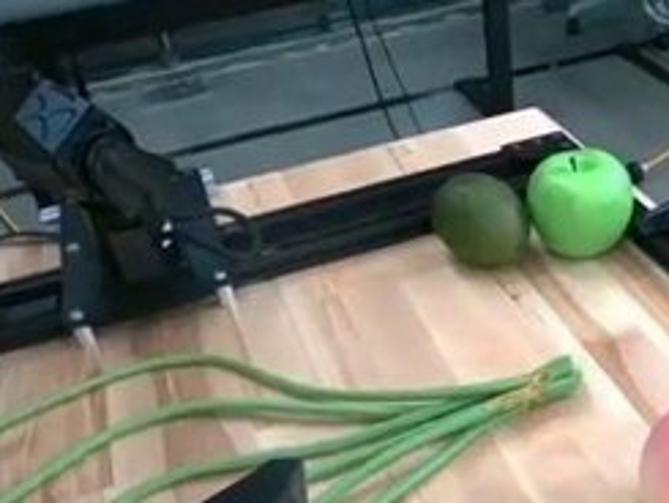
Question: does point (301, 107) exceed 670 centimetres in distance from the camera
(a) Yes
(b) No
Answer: b

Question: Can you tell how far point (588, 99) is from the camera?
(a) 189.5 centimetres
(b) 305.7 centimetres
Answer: b

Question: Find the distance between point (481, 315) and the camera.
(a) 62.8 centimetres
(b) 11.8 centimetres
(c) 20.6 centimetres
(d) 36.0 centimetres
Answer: a

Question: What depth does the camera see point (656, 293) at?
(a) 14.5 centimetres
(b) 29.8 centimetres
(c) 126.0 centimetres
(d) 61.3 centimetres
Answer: d

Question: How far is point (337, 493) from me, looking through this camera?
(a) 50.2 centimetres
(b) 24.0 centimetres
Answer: a

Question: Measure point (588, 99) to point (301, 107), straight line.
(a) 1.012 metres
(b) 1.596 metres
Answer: a

